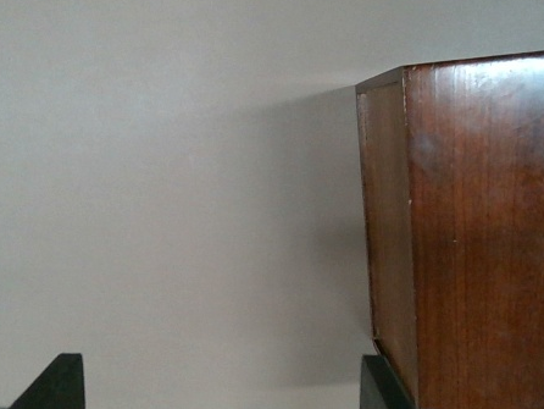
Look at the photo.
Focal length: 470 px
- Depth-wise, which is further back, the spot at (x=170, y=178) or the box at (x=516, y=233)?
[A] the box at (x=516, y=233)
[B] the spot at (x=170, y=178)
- B
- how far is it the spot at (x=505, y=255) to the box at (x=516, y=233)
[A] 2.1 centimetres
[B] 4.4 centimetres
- A
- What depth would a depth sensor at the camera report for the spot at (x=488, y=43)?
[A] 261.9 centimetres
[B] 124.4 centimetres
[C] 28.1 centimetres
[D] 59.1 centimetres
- D
